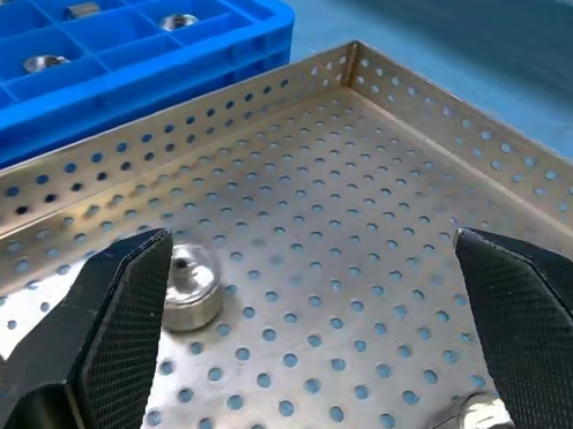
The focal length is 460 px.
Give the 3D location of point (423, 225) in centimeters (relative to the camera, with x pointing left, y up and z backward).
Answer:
(-7.9, -0.6, -26.9)

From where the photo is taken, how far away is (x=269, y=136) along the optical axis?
307mm

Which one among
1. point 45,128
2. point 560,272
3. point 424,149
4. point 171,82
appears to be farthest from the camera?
point 424,149

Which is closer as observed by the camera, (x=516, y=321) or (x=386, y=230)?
(x=516, y=321)

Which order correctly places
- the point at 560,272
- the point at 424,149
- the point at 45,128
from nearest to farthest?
the point at 560,272 < the point at 45,128 < the point at 424,149

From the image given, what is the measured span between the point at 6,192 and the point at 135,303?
17.9 centimetres

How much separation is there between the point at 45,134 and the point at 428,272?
0.21m

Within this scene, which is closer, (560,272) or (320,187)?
(560,272)

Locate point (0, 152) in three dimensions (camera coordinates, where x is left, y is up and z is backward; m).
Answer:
(0.138, 0.030, -0.210)

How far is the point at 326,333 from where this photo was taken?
0.706 feet

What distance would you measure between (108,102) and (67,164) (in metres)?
0.04

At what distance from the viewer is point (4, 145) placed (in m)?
0.21

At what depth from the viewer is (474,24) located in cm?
45.3

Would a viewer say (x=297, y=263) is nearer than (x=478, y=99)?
Yes

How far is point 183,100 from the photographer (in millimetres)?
277

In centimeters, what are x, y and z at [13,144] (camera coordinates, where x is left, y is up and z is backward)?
(13.4, 3.4, -21.3)

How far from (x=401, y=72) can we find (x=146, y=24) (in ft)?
0.63

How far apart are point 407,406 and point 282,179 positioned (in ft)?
0.47

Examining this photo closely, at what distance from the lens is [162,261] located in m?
0.09

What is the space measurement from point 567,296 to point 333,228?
188mm

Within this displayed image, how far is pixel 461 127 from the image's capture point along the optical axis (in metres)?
0.30

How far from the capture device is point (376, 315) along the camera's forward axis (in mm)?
225

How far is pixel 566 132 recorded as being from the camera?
1.132 ft
